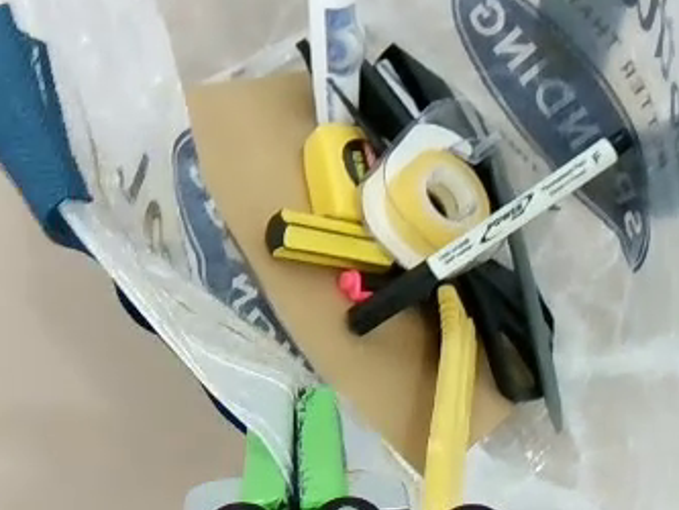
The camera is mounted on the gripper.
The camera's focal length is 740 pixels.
Input: Estimate depth: the yellow tape roll at (421,194).
Output: approx. 12.3 inches
Input: Judging from the image, how far is the spot at (431,74) from the yellow tape roll at (421,194)?
Output: approx. 2.9 inches
Input: Can you tell how far the spot at (109,284) is from the camera?
Output: approx. 14.6 inches
Input: From the spot at (25,506), how far is the spot at (480,198)?
Output: approx. 10.7 inches
Input: Estimate the distance from the camera to the spot at (480,198).
Output: approx. 12.9 inches
Input: Distance between the spot at (113,374) and the spot at (109,284) please
Output: approx. 1.8 inches
Input: Need the closer of the spot at (315,464) and the spot at (113,374) to the camera.
Output: the spot at (315,464)
